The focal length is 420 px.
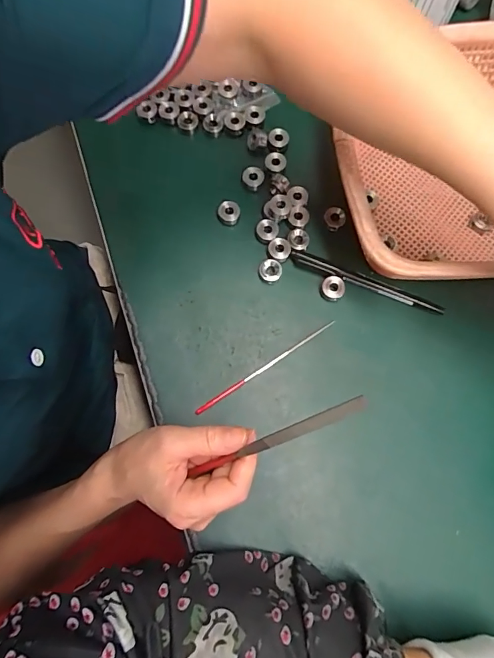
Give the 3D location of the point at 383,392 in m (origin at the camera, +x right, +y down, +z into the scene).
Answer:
(0.114, 0.053, 0.349)

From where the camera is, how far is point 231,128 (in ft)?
1.304

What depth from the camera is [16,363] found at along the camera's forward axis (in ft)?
0.785

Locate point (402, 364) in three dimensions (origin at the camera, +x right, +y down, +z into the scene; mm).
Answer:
(132, 30, 355)

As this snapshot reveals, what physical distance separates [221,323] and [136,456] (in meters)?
0.131

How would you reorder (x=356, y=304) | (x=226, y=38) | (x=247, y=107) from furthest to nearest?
(x=247, y=107) → (x=356, y=304) → (x=226, y=38)

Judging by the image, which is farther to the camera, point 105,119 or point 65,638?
point 105,119

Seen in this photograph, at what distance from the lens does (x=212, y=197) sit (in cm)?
38.7

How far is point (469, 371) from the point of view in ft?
1.166

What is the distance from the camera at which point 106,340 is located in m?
0.505

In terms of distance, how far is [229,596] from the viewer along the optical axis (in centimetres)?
26.3

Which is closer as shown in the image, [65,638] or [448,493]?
[65,638]

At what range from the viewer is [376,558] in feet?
1.030

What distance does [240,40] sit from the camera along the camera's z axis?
8.52 inches

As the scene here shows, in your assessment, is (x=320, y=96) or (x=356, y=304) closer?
(x=320, y=96)

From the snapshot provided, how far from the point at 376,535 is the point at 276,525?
0.249ft

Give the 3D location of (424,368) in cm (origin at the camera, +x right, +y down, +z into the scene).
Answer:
(15.0, 3.3, 35.5)

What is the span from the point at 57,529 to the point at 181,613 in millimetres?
113

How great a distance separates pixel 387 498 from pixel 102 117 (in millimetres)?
340

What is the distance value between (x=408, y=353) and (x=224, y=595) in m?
0.231

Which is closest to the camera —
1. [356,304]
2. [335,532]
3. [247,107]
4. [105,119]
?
[105,119]

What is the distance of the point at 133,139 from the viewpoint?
0.397 meters

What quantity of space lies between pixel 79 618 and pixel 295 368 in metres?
0.221
